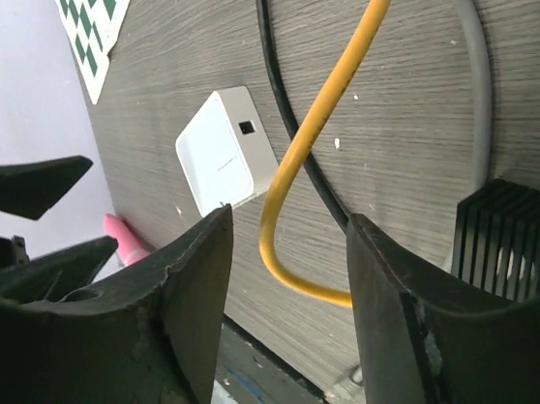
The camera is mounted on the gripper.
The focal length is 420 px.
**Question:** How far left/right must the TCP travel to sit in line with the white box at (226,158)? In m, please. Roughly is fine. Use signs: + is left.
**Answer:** 0.04

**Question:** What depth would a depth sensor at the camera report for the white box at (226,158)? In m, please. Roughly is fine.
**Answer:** 0.27

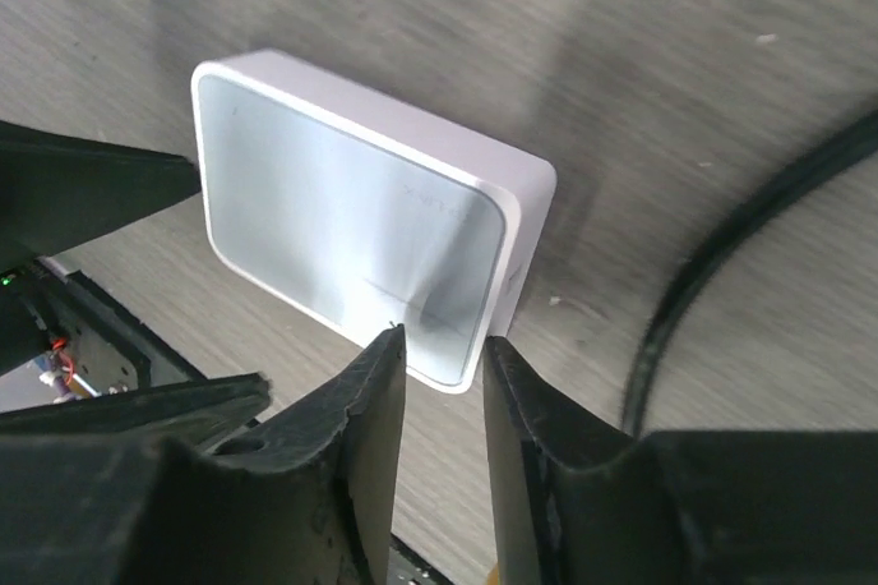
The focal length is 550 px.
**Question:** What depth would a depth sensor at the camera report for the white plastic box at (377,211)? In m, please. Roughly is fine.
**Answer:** 0.14

